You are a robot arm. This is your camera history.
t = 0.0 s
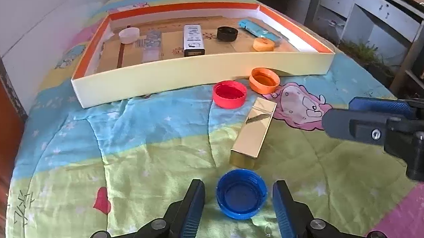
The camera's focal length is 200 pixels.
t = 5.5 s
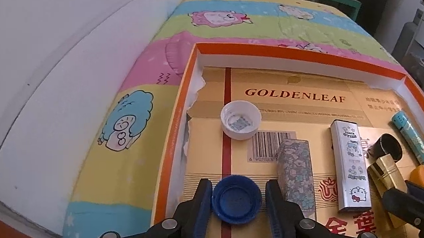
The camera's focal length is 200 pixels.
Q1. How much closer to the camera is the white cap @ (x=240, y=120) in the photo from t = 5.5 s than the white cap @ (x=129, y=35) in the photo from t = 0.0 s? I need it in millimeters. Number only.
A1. 71

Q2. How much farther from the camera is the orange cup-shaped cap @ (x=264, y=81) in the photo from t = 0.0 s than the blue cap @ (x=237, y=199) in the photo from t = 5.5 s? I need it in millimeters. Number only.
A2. 88

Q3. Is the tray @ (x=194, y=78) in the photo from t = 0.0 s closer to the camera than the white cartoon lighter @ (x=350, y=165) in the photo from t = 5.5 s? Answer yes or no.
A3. No

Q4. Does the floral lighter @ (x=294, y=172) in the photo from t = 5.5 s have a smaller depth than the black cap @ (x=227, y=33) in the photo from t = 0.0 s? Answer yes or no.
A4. Yes

